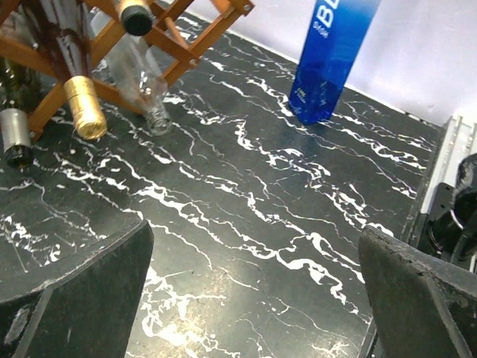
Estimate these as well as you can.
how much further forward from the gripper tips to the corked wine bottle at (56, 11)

321 mm

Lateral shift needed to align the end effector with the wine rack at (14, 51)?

266 mm to the left

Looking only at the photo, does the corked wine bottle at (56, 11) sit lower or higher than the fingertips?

higher

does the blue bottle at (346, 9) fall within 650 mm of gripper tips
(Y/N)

Y

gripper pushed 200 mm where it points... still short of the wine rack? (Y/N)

Y

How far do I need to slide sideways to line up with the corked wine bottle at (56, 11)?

226 mm to the left

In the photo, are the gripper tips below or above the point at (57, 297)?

above

